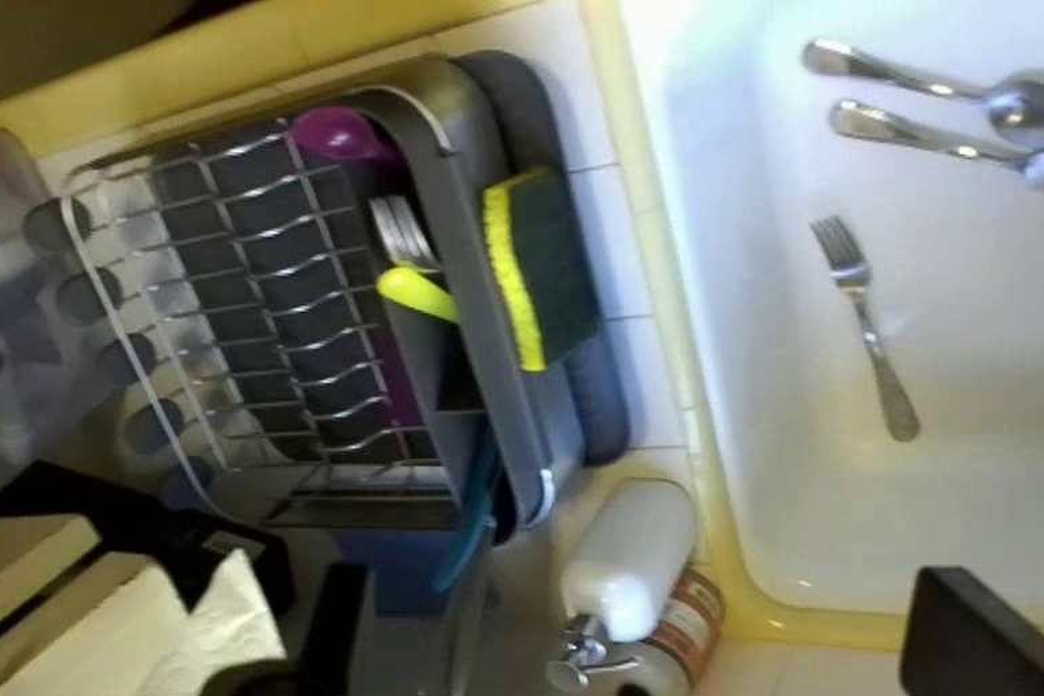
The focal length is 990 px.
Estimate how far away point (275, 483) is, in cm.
90.3
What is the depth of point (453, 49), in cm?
65.9
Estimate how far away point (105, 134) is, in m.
0.858
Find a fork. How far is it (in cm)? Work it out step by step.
Location: (852, 273)
Edges: (829, 218), (913, 439)
Span in the image = sqrt((913 - 829)^2 + (439 - 218)^2) = 236 px
True span ≈ 20.1 cm
Depth = focal length * true span / span in the image = 990 * 20.1 / 236 = 84.3 cm
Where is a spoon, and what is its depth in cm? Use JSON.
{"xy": [1032, 113], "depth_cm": 66.1}
